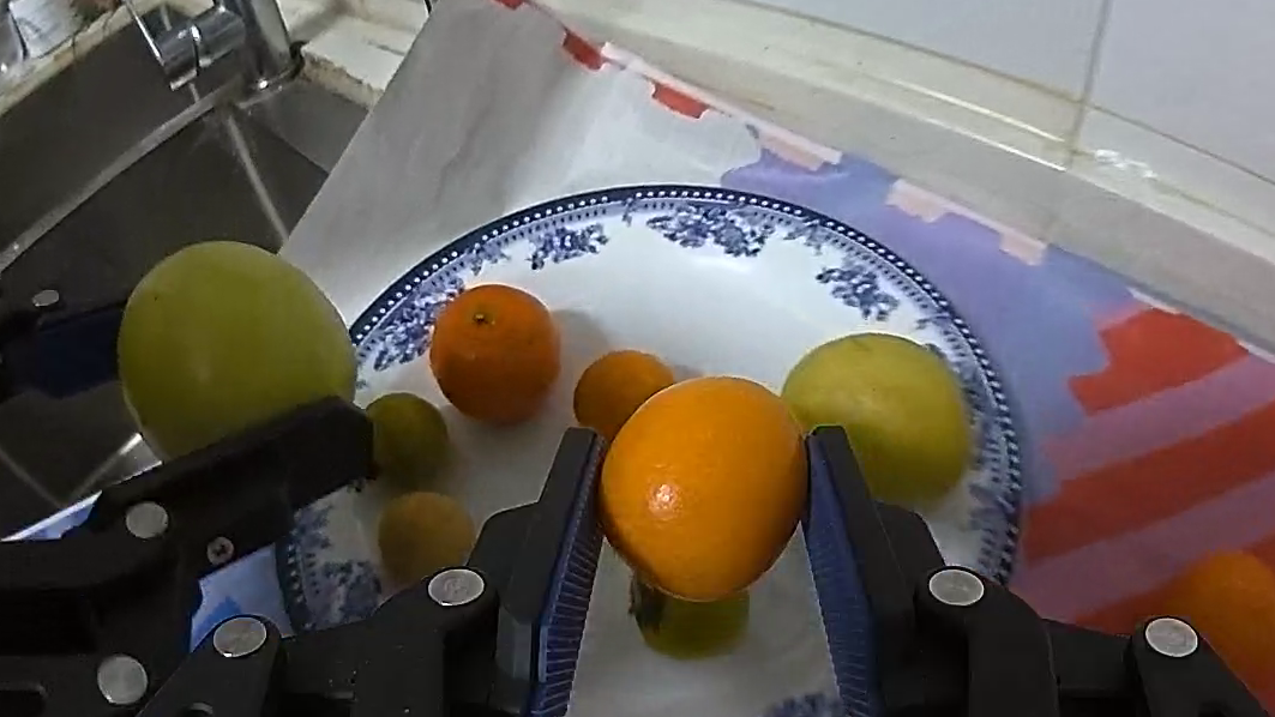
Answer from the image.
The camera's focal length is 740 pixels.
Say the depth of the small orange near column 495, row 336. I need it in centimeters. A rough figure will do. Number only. 21
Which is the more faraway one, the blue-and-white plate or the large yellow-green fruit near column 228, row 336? blue-and-white plate
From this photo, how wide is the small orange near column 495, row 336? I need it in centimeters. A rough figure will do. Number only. 4
